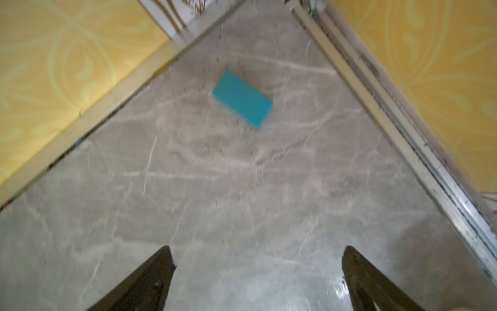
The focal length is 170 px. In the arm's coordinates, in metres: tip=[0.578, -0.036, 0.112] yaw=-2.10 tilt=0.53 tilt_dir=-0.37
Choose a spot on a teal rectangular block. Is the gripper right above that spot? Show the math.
Teal rectangular block: pixel (251, 105)
Where the gripper would land: (258, 210)
Offset right in the picture ≈ -0.008 m
Offset up in the picture ≈ 0.104 m
Picture right, in the arm's axes = (cos(yaw), sin(yaw)) = (cos(-2.10), sin(-2.10)) = (-0.505, -0.863)
Picture up, in the arm's axes = (-sin(yaw), cos(yaw)) = (0.863, -0.505)
Move = offset right × picture right + offset up × picture up = -0.008 × (-0.505, -0.863) + 0.104 × (0.863, -0.505) = (0.094, -0.046) m
Goal = tip + move = (0.578, -0.036) + (0.094, -0.046) = (0.672, -0.082) m
Distance to move = √(0.094² + (-0.046)²) = 0.105 m
Lined up (within 0.02 m)? 0.105 ≥ 0.02, so no
